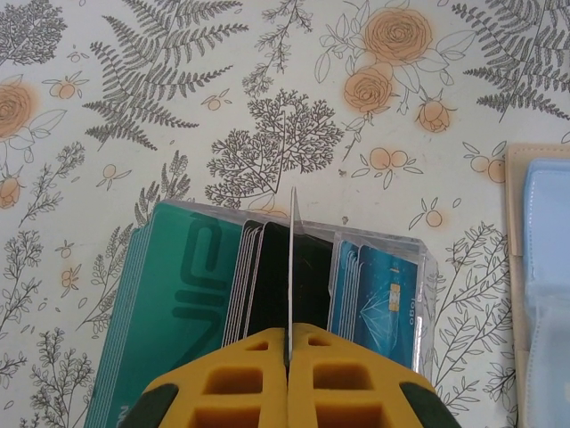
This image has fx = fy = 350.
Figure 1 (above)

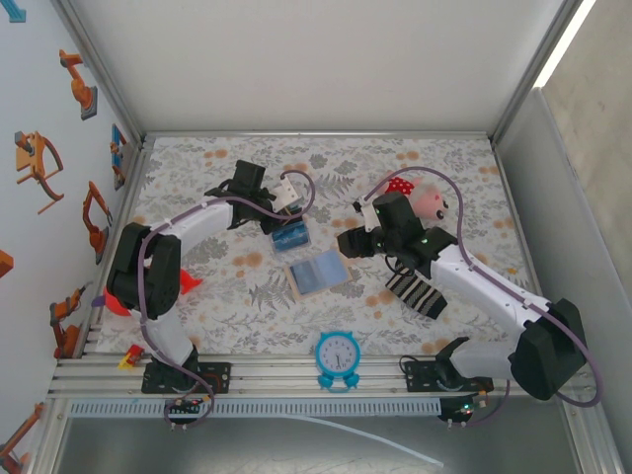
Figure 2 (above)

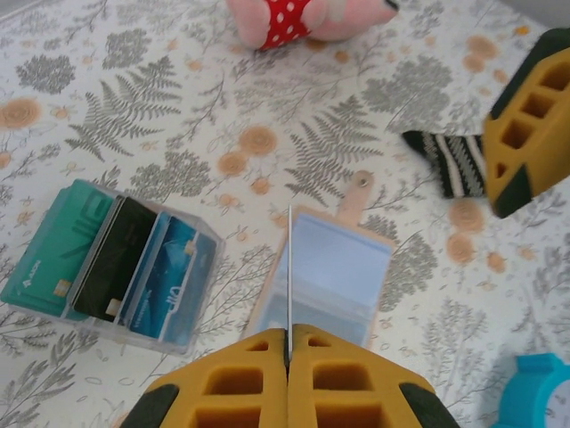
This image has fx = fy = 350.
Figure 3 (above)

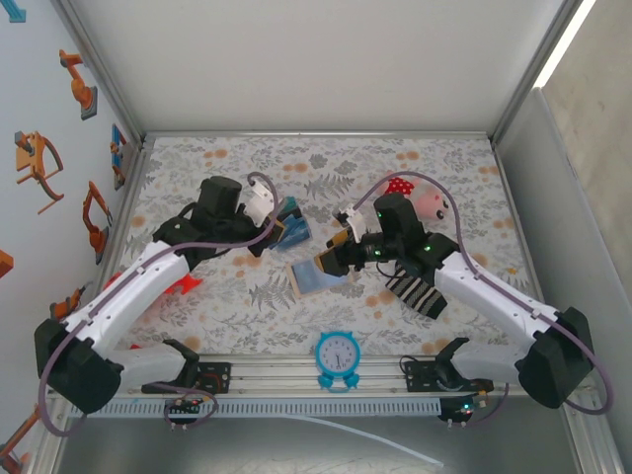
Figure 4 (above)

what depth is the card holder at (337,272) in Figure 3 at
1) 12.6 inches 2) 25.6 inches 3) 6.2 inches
1) 12.6 inches
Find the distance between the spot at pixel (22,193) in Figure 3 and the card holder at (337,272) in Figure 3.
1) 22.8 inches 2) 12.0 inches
2) 12.0 inches
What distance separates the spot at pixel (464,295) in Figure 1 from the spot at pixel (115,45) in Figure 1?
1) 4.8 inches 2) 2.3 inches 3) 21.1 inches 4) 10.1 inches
4) 10.1 inches
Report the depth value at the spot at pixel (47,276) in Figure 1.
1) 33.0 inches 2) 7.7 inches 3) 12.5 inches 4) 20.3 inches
2) 7.7 inches
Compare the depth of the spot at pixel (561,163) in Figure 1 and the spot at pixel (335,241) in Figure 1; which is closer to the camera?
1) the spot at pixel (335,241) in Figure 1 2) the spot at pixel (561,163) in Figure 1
1) the spot at pixel (335,241) in Figure 1
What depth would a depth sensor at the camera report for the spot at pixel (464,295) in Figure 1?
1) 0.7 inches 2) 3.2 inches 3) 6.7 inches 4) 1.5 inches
3) 6.7 inches
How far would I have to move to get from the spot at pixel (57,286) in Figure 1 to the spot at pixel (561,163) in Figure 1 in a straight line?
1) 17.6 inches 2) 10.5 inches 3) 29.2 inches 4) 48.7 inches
2) 10.5 inches
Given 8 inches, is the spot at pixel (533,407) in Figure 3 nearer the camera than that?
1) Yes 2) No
2) No
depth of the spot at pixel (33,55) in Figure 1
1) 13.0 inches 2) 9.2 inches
2) 9.2 inches
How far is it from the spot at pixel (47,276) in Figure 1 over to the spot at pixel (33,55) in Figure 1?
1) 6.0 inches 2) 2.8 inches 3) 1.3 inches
1) 6.0 inches
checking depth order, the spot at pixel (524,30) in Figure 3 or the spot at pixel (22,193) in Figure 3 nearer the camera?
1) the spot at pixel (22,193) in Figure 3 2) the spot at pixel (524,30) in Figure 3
1) the spot at pixel (22,193) in Figure 3
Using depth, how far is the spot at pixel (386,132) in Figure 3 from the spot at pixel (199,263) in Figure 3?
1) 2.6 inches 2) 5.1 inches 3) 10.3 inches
3) 10.3 inches
